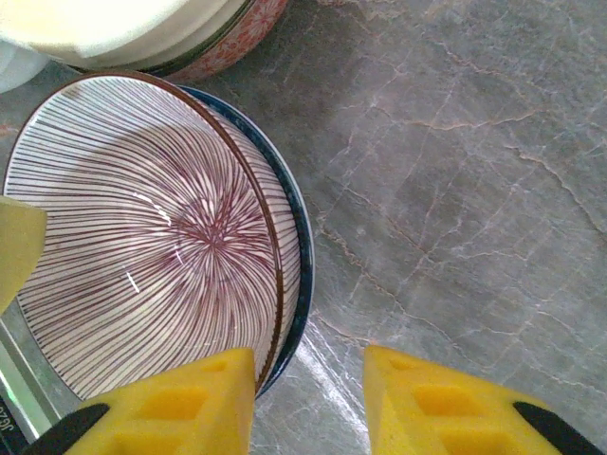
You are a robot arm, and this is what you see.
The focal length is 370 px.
Prompt: What planar nudge makes the fingers point straight at the red-patterned bowl seen at 228,43? Use cm.
Response: Left 2.5cm, then up 7.3cm.

Prompt: How far in the gripper's pointing direction does the red-patterned bowl seen at 228,43 lie beyond the fingertips? Use cm.
Response: Approx. 6.1cm.

Prompt: Is the gap between the fingertips and the dark-blue-rimmed bowl seen at 302,256 smaller than 4cm?
Response: Yes.

